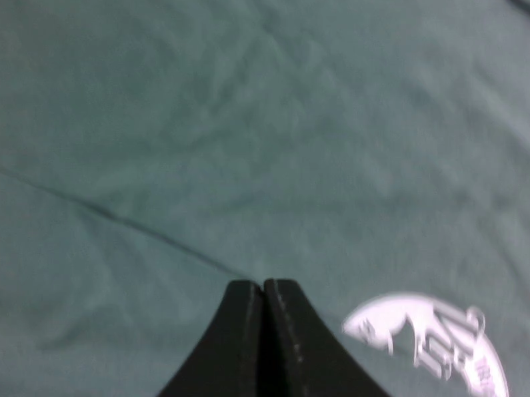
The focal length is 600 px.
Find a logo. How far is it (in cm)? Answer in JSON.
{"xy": [453, 348], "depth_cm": 28.2}
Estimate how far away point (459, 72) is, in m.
0.324
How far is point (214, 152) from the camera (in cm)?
30.0
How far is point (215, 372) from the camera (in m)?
0.082
